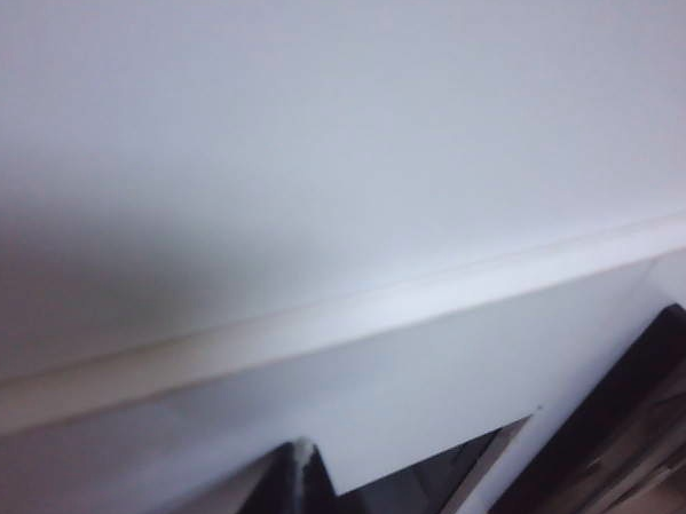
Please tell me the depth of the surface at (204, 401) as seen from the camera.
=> 82 millimeters
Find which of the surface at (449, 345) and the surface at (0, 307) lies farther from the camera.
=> The surface at (449, 345)
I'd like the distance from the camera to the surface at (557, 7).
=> 68 millimeters
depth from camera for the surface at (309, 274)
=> 82 millimeters
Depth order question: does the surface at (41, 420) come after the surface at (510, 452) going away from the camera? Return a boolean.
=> False
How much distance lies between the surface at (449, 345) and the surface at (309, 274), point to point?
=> 41 millimeters
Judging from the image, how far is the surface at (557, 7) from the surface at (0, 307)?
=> 79 millimeters
